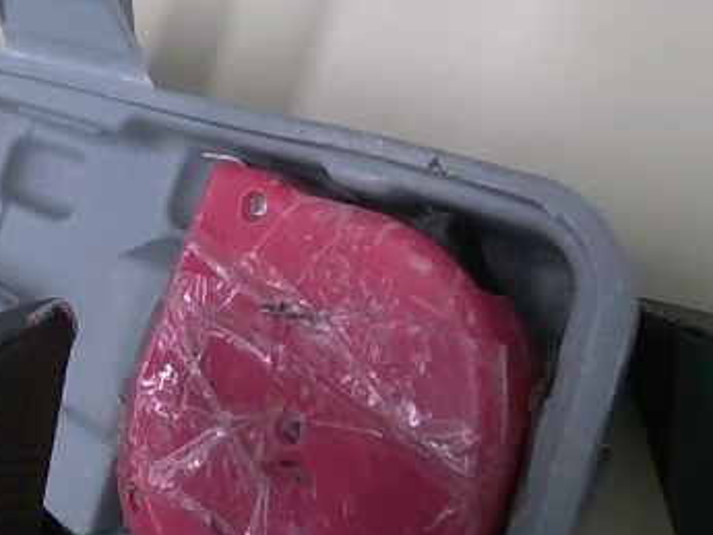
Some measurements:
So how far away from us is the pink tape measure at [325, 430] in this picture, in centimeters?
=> The pink tape measure at [325, 430] sits 9.8 centimeters from the camera.
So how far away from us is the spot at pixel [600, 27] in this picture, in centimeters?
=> The spot at pixel [600, 27] sits 11.0 centimeters from the camera.
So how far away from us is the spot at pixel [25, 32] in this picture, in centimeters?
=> The spot at pixel [25, 32] sits 13.5 centimeters from the camera.
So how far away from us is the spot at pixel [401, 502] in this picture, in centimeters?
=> The spot at pixel [401, 502] sits 9.1 centimeters from the camera.
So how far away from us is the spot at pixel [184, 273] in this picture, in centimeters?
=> The spot at pixel [184, 273] sits 11.2 centimeters from the camera.
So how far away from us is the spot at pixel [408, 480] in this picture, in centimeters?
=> The spot at pixel [408, 480] sits 9.1 centimeters from the camera.
